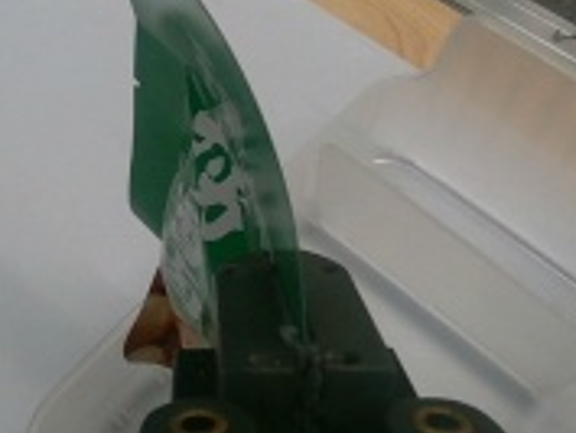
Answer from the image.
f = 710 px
Between the surface at column 63, row 219 and the surface at column 138, row 408, the distance is 10 cm.
Comparing the surface at column 301, row 359 and the surface at column 138, row 408, the smaller distance from the camera belongs to the surface at column 301, row 359.
Looking through the camera, the surface at column 47, row 353 is about 30 cm away.
The surface at column 522, row 135 sits 30 cm from the camera.
From the viewpoint of this photo, the surface at column 512, row 157 is 31 cm away.
The distance of the surface at column 301, row 359 from the surface at column 47, row 353 is about 25 cm.
From the lens, the surface at column 63, row 219 is about 33 cm away.
